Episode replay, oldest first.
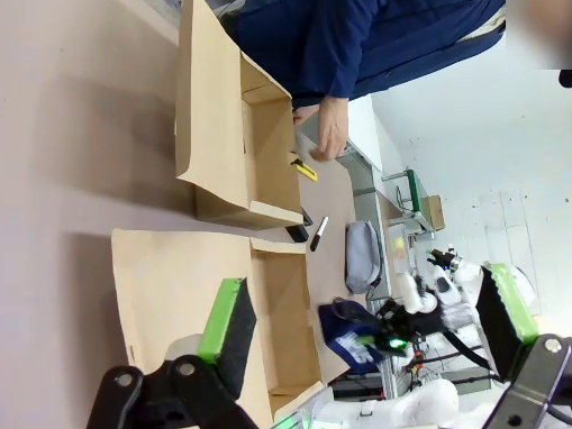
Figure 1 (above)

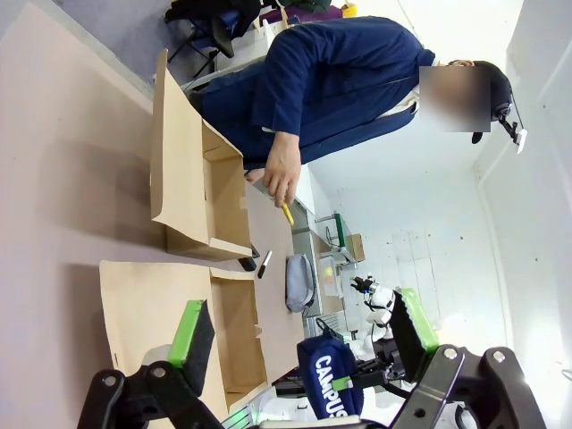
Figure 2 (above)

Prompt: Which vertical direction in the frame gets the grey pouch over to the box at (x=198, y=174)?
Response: up

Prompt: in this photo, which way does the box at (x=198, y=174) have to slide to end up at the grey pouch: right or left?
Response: right

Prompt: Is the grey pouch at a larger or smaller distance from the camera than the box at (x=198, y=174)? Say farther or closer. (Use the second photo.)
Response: farther

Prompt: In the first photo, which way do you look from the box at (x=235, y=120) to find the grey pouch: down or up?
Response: down

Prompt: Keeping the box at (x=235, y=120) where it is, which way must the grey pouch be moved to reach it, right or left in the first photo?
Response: left

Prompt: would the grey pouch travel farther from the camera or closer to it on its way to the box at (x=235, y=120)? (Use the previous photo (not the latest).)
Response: closer

